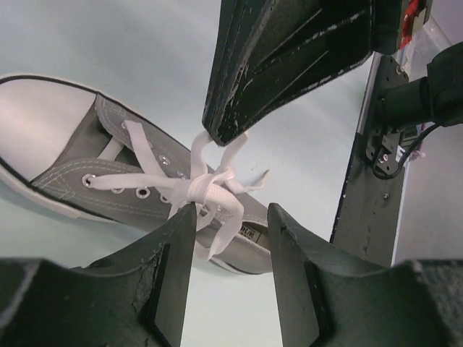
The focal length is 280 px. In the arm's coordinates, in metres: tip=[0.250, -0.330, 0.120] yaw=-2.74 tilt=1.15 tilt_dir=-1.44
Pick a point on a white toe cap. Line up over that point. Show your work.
White toe cap: pixel (42, 112)
Where the gripper would land: (225, 209)
Offset right in the picture: about -0.093 m
Offset up in the picture: about 0.059 m
Picture right, in the arm's axes = (cos(yaw), sin(yaw)) = (cos(-2.74), sin(-2.74)) = (-0.920, -0.391)
Picture up, in the arm's axes = (-sin(yaw), cos(yaw)) = (0.391, -0.920)
Move = offset right * picture right + offset up * picture up = -0.093 * (-0.920, -0.391) + 0.059 * (0.391, -0.920) = (0.109, -0.018) m
New position = tip + move = (0.250, -0.330) + (0.109, -0.018) = (0.359, -0.348) m
Length of the move = sqrt(0.109^2 + (-0.018)^2) = 0.110 m
Lined up before the move (within 0.02 m)? 0.110 >= 0.02, so no
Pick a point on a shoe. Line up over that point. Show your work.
Shoe: pixel (79, 155)
Where the gripper would land: (225, 209)
Offset right in the picture: about -0.071 m
Offset up in the picture: about 0.035 m
Picture right, in the arm's axes = (cos(yaw), sin(yaw)) = (cos(-2.74), sin(-2.74)) = (-0.920, -0.391)
Picture up, in the arm's axes = (-sin(yaw), cos(yaw)) = (0.391, -0.920)
Move = offset right * picture right + offset up * picture up = -0.071 * (-0.920, -0.391) + 0.035 * (0.391, -0.920) = (0.079, -0.004) m
New position = tip + move = (0.250, -0.330) + (0.079, -0.004) = (0.329, -0.334) m
Length of the move = sqrt(0.079^2 + (-0.004)^2) = 0.079 m
Lined up before the move (within 0.02 m)? 0.079 >= 0.02, so no
